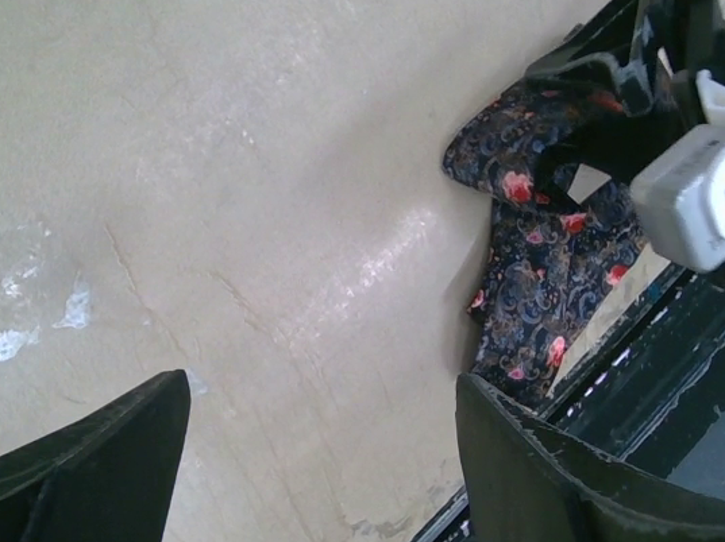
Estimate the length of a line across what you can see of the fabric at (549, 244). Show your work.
Real span ≈ 16.9 cm
Edge pixels: (526, 80), (565, 352)
Apparent span = √((565 - 526)² + (352 - 80)²) = 275 px
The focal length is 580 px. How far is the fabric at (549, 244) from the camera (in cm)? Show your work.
Distance from the camera = focal length × real span / apparent span = 580 × 16.9 / 275 = 35.6 cm
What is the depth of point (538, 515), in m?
0.084
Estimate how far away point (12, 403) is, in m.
0.286
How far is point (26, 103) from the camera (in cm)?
27.3
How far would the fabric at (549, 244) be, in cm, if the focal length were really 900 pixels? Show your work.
Distance from the camera = focal length × real span / apparent span = 900 × 16.9 / 275 = 55.3 cm
